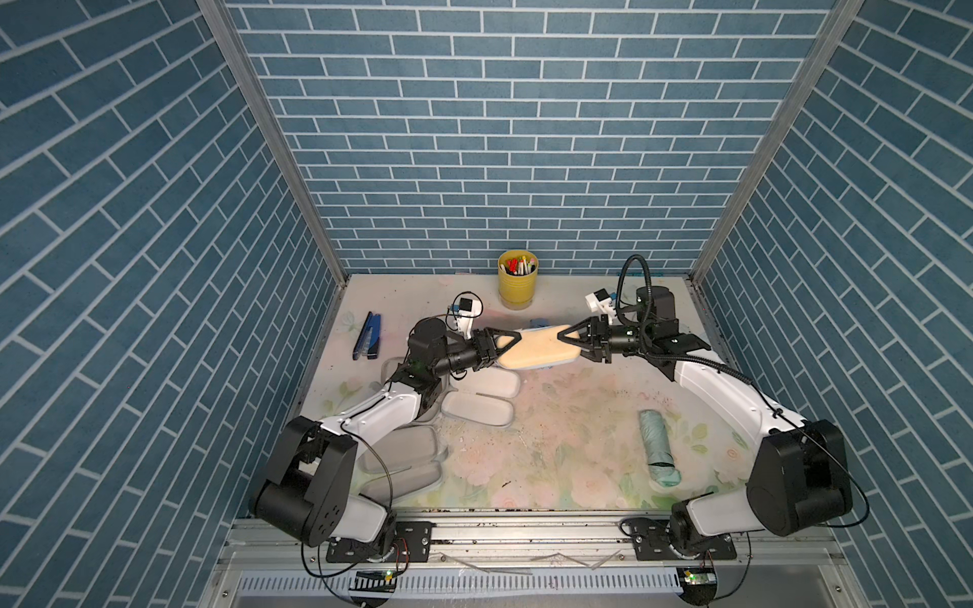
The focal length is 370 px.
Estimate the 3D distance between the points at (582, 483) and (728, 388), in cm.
43.0
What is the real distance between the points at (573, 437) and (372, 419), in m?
0.535
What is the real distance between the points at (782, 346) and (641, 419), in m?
0.380
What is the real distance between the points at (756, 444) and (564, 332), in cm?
36.7
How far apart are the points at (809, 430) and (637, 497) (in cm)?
45.3
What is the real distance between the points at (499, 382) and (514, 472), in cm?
21.5
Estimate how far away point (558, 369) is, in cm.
100.4
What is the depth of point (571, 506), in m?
0.803
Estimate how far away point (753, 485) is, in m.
0.471
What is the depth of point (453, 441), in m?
0.886
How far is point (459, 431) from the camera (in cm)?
90.5
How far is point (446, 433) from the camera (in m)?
0.899
